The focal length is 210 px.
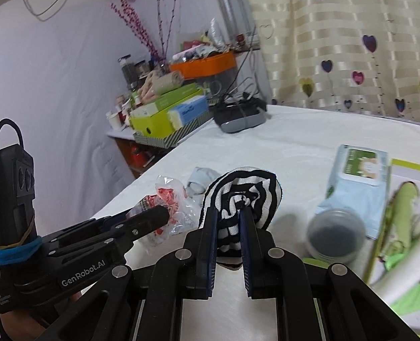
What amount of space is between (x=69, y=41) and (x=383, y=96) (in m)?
1.503

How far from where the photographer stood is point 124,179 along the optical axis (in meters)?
1.272

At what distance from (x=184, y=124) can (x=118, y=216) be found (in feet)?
1.695

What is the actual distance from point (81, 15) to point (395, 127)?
1.489 metres

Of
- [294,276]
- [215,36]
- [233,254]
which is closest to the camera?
[294,276]

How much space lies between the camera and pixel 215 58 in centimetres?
75.8

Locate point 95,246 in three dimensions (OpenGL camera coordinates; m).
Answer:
(-0.074, -0.048, -0.110)

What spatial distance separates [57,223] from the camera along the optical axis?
960 mm

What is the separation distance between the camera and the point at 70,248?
0.370ft

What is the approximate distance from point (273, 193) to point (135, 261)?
277 millimetres

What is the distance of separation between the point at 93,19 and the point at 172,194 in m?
1.255

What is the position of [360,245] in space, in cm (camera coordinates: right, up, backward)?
(15.0, -7.8, -15.8)

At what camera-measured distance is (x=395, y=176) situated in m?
0.254

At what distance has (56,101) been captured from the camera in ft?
2.805

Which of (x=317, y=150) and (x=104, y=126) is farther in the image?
(x=104, y=126)

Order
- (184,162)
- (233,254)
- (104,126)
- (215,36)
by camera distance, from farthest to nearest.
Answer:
(104,126)
(215,36)
(184,162)
(233,254)

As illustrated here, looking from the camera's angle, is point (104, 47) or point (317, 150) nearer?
point (317, 150)

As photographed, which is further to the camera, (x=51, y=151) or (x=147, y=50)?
(x=147, y=50)

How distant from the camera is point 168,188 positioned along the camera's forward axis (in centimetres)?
20.2

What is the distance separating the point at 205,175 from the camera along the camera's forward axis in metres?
0.369

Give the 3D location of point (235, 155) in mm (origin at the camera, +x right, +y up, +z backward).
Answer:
(58, 33, -468)

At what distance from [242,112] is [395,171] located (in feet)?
1.337

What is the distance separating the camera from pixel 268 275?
0.072m
